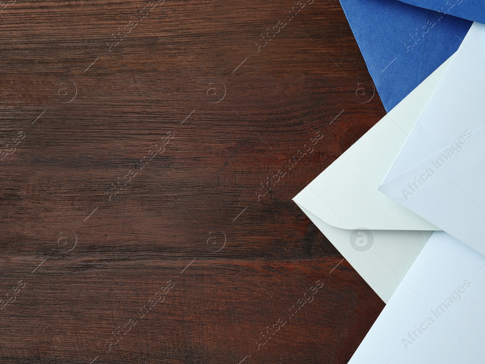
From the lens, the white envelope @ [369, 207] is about 254mm away.
